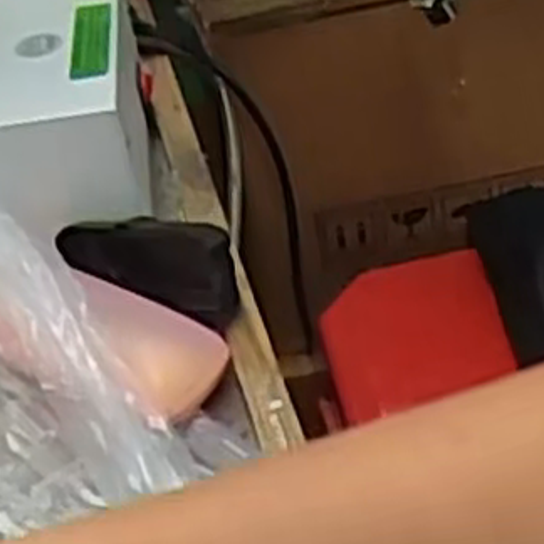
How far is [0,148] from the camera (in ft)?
1.96

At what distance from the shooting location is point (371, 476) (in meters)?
0.37

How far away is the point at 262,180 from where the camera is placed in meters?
0.90

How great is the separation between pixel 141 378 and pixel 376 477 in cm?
19.5

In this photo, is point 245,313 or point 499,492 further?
point 245,313

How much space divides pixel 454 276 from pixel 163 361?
0.36 metres

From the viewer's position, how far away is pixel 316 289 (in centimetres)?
99.2

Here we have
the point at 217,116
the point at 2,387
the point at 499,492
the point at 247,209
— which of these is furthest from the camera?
the point at 247,209

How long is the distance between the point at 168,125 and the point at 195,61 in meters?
0.10

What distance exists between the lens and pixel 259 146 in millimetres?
878

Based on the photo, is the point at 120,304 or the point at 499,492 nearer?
the point at 499,492

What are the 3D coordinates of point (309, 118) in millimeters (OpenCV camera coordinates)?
(28, -113, 882)

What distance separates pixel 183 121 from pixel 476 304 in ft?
0.86

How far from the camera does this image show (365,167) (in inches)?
36.47

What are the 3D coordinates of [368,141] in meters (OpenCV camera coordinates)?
(0.074, -0.100, 0.916)

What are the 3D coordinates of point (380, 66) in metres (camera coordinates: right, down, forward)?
(0.079, -0.150, 0.866)

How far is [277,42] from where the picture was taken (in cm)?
82.9

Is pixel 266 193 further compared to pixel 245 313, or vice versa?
pixel 266 193

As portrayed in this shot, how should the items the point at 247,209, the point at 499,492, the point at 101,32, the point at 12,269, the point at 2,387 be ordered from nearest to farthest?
1. the point at 499,492
2. the point at 12,269
3. the point at 2,387
4. the point at 101,32
5. the point at 247,209

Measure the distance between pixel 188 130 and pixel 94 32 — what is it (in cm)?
9.5

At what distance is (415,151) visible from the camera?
3.051ft

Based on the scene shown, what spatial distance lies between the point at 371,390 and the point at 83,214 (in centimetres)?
30.0

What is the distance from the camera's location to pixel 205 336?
57.7 centimetres
